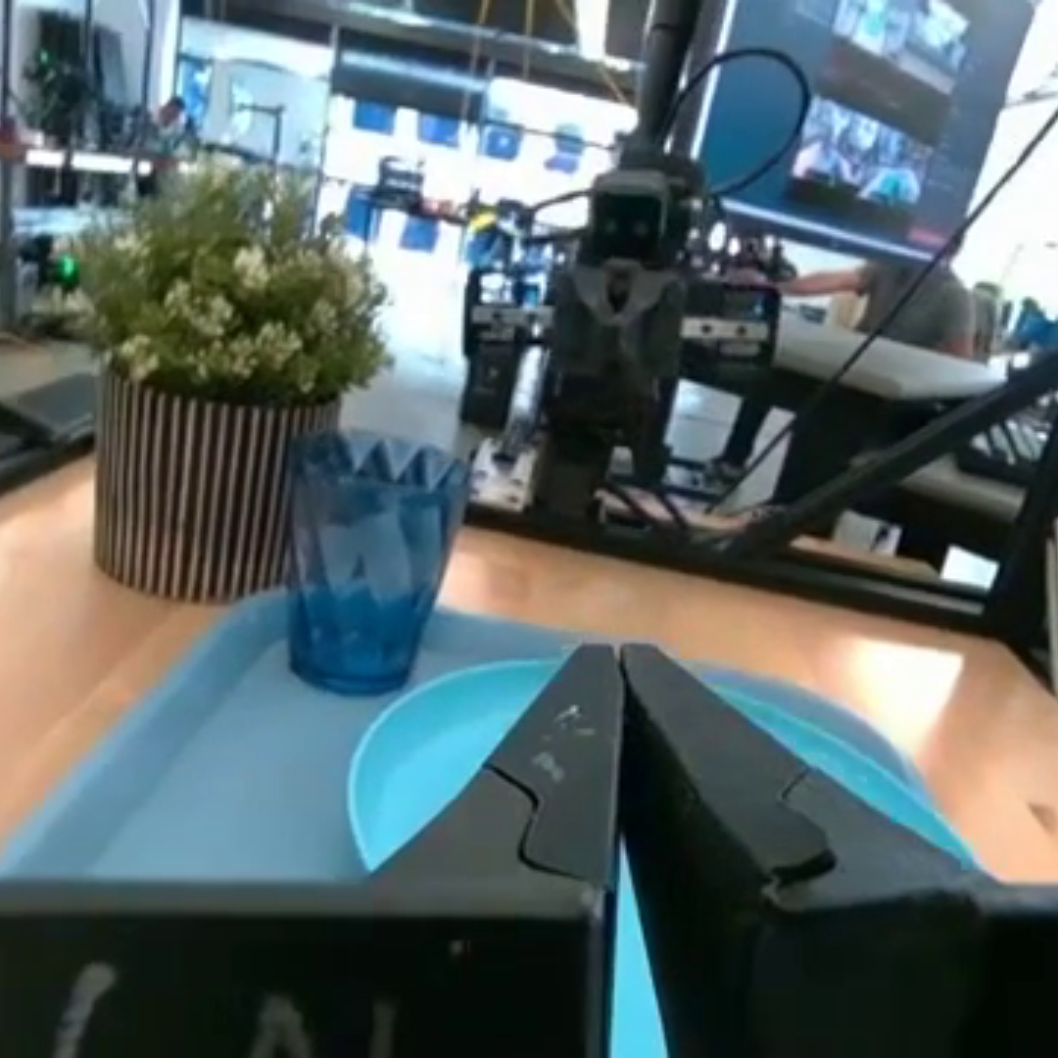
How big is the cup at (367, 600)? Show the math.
Real size ≈ 13.2 cm
Endpoints: (357, 692), (385, 438)
Apparent size = sqrt((385 - 357)^2 + (692 - 438)^2) = 256 px
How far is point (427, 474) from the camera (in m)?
0.49
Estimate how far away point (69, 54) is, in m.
4.43
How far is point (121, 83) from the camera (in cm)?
453.4
